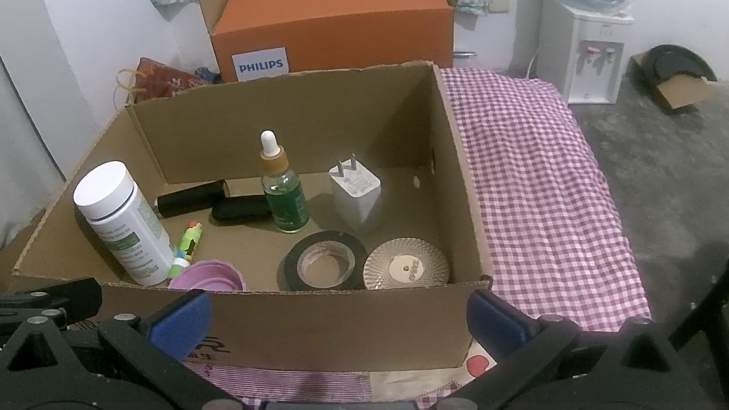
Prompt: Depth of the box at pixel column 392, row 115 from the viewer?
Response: 351 millimeters

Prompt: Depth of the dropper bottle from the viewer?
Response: 316 millimeters

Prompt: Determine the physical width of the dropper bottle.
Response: 30 millimeters

